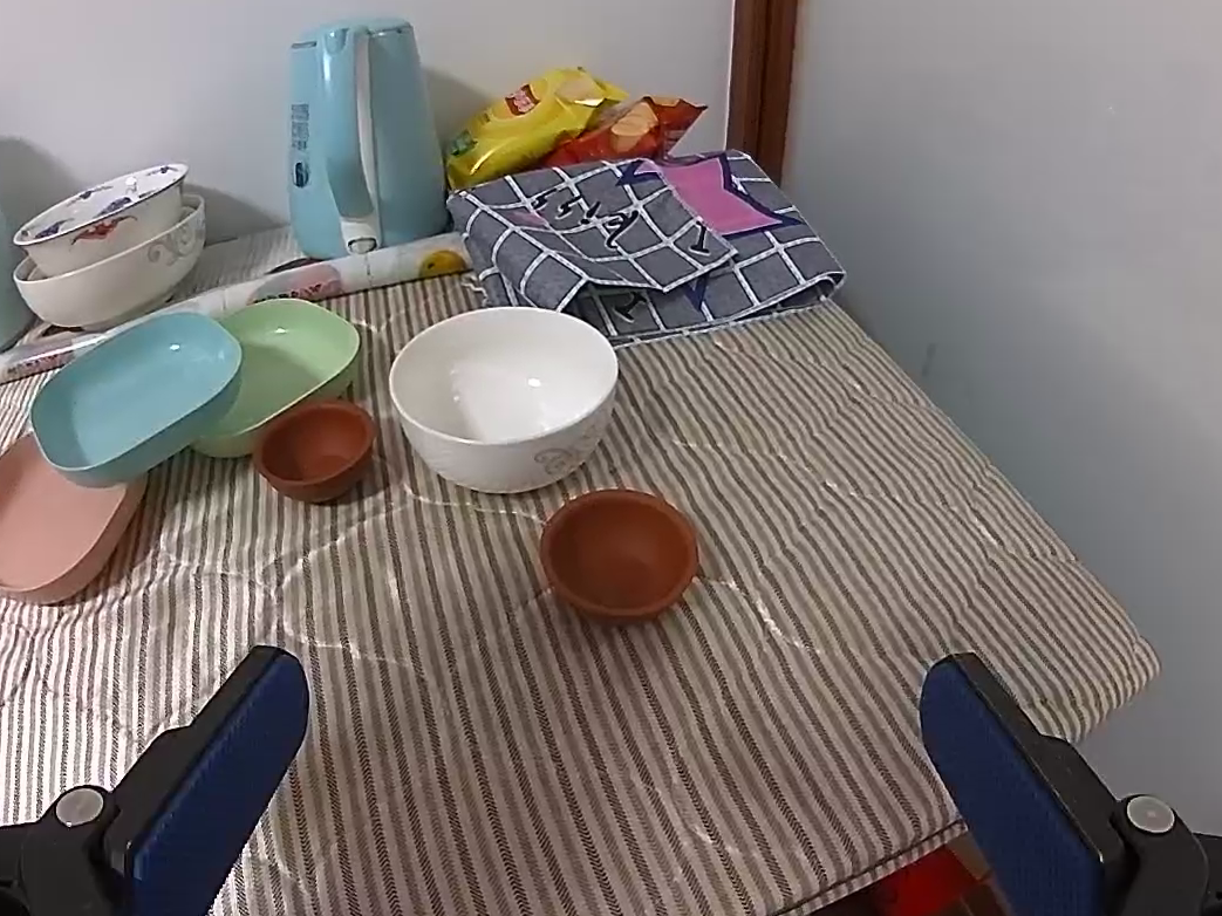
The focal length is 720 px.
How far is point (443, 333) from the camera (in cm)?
41.1
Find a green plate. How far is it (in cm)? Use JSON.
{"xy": [298, 350], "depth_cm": 48.5}
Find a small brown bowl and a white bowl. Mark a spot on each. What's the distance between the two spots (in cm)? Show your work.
Small brown bowl: at (616, 551), depth: about 34.5 cm
White bowl: at (506, 392), depth: about 42.2 cm
Gap in the image plane: about 10.5 cm
Depth gap = 42.2 - 34.5 = 7.7 cm
Straight-line distance = sqrt(gap in the image plane^2 + depth gap^2) = sqrt(10.5^2 + 7.7^2) = 13.0 cm
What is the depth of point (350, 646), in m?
0.311
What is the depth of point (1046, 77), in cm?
40.5
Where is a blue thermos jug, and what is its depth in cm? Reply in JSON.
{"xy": [363, 144], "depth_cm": 50.8}
